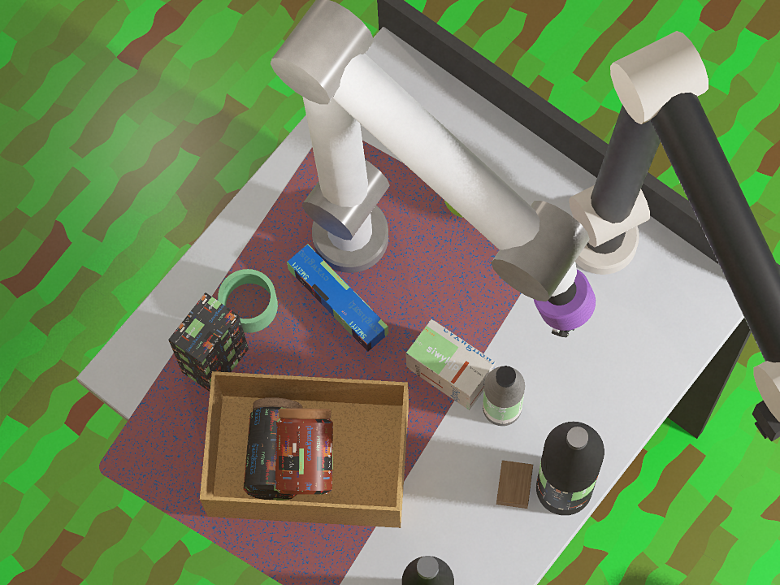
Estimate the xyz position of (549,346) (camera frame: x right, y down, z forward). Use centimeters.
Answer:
(25.4, 8.6, 319.9)

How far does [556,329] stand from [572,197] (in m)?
0.297

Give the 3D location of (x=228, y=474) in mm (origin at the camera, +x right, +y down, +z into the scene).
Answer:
(-252, 285, 3139)

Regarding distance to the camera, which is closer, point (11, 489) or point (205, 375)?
point (205, 375)

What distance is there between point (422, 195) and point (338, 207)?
0.940 feet

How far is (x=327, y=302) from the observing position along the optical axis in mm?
3187

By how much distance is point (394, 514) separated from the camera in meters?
3.021

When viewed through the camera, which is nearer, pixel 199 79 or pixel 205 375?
pixel 205 375

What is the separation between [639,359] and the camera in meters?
3.189

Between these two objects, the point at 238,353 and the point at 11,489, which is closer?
the point at 238,353

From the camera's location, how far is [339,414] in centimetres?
316.6

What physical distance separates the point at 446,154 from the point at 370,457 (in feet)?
2.197

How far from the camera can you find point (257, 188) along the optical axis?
129.81 inches

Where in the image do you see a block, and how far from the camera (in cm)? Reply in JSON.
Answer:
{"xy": [514, 484], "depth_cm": 310.1}

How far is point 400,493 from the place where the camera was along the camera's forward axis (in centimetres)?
301.9

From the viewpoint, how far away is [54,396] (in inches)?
162.19

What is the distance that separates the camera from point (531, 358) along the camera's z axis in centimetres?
319.3

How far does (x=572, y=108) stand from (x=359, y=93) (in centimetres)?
175.2
